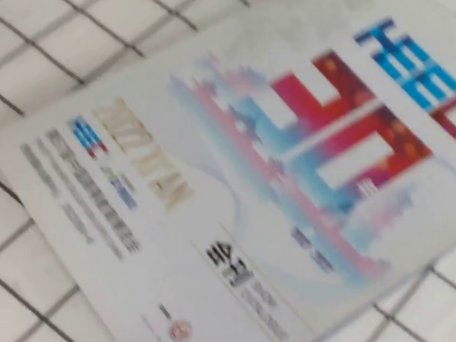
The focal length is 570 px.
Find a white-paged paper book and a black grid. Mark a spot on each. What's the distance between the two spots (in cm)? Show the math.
White-paged paper book: at (233, 192), depth ~ 33.3 cm
Black grid: at (78, 8), depth ~ 37.3 cm
Offset in the image plane ~ 15.9 cm
Depth offset = 37.3 - 33.3 = 4.0 cm
Distance = sqrt(offset in the image plane**2 + depth offset**2) = sqrt(15.9**2 + 4.0**2) = 16.4 cm
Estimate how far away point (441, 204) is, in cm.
34.5
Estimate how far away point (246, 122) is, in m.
0.352
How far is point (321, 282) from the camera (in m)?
0.317
